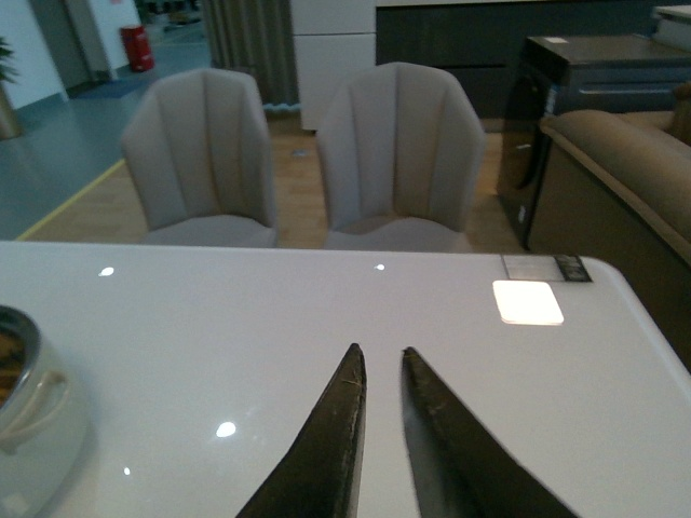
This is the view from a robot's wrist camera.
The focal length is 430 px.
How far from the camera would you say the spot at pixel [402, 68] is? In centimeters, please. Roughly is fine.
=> 115 centimeters
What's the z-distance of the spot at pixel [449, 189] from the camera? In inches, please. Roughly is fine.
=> 48 inches
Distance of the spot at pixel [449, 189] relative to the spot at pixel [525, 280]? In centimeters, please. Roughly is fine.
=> 54 centimeters
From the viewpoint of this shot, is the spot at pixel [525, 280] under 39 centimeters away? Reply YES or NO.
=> NO
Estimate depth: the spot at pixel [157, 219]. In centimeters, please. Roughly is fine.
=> 137 centimeters
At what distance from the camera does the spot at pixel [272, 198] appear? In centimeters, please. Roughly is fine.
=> 136 centimeters
